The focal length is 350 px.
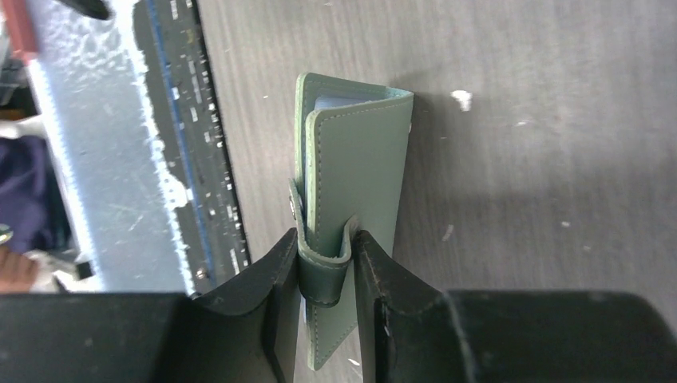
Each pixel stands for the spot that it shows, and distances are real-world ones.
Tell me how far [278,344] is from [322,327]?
0.05m

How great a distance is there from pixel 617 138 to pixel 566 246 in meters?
0.04

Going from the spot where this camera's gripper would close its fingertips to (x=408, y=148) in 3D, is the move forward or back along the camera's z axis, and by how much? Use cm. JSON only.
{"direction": "forward", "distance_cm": 2.8}

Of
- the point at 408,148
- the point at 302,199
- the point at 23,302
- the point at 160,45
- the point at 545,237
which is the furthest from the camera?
the point at 160,45

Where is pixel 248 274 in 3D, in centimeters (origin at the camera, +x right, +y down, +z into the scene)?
(-2.3, 2.1, 9.4)

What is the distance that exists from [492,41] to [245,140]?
181 mm

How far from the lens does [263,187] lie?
26.0 cm

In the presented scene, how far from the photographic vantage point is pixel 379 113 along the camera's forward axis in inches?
5.18

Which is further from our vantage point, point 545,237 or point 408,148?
point 408,148

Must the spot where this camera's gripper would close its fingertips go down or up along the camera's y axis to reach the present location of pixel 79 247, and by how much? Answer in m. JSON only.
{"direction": "down", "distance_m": 0.083}

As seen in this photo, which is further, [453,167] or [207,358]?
[453,167]

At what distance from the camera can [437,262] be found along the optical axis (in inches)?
7.10

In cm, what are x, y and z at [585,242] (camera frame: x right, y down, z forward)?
(10.0, 1.8, 13.6)

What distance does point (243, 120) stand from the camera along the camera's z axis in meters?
0.26

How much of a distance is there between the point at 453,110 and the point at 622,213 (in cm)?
7.6

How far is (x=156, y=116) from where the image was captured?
0.34 metres

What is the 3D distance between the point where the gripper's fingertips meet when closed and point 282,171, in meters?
0.11

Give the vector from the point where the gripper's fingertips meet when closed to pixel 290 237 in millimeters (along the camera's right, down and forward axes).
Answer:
(-13, -2, -19)

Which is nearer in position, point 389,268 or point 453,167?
point 389,268

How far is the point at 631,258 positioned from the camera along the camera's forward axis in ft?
0.42

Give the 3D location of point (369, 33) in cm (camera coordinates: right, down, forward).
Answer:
(1.8, -8.4, 17.7)

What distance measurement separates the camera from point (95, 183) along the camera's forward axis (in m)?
0.52

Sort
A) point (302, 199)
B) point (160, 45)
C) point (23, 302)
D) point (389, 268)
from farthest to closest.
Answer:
point (160, 45), point (302, 199), point (389, 268), point (23, 302)

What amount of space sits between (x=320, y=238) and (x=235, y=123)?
18.2 centimetres

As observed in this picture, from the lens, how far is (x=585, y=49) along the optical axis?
0.404ft

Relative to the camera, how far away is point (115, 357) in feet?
0.10

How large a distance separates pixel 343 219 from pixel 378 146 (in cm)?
3.3
